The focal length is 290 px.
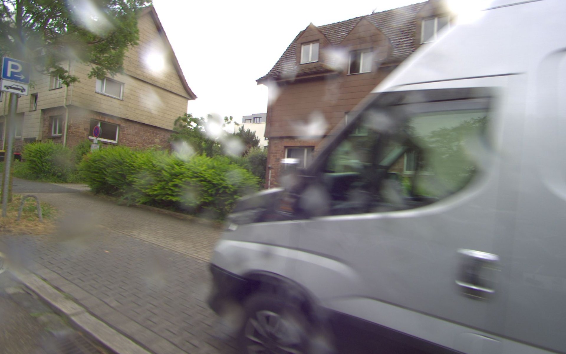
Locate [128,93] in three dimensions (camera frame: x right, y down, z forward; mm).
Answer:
(-10276, -5785, 19176)

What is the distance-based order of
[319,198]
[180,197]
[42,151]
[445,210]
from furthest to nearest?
1. [42,151]
2. [180,197]
3. [319,198]
4. [445,210]

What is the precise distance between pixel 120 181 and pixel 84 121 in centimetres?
1042

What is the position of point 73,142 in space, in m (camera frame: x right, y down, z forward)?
(-12.16, -2.37, 16.78)

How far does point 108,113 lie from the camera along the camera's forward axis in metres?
18.2

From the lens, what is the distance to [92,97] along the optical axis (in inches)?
683

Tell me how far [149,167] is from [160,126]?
1402 cm

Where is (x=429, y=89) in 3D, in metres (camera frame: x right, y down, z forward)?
(0.80, -0.50, 1.60)

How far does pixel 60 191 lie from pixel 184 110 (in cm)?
1377

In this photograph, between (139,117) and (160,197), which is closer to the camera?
(160,197)

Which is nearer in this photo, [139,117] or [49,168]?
[49,168]

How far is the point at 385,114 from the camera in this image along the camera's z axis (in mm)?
1603

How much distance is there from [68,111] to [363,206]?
2020cm

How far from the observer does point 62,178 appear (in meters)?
13.9

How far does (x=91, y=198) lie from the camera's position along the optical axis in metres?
9.99

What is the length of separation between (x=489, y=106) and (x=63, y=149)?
17.3 m

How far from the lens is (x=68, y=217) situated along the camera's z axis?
6562 mm

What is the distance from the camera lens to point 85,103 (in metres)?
17.1

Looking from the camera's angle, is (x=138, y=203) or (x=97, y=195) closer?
(x=138, y=203)

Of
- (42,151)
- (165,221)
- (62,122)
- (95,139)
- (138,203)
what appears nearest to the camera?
(165,221)

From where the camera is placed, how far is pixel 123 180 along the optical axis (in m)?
9.56

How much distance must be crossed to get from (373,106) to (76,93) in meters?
19.9

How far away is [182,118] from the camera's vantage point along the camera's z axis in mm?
21121
